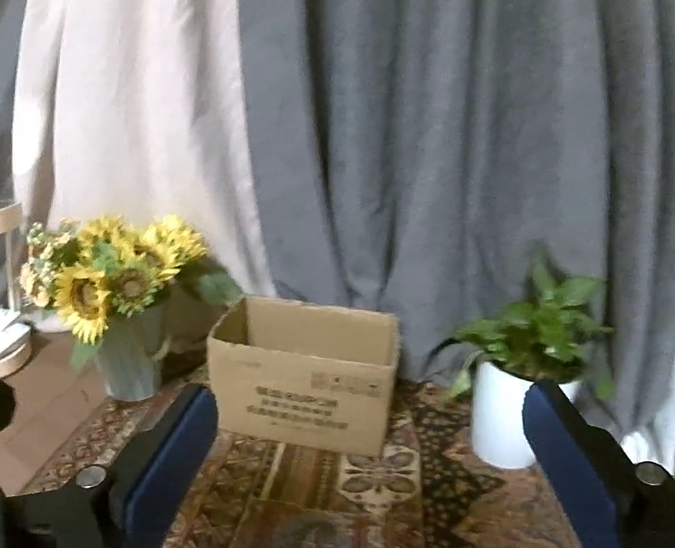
how far is the spot at <620, 506> from the spot at <660, 63> in real life
Give it in centimetres.

52.7

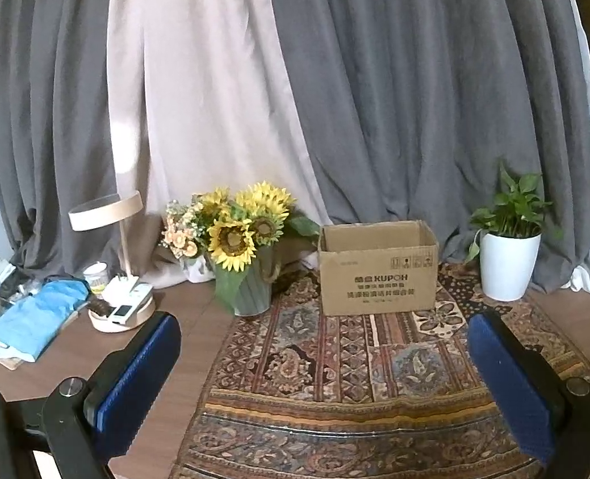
how far is the spot at <151, 58> from the spot at <331, 70> in real life
Give it in centimetres.

41.4

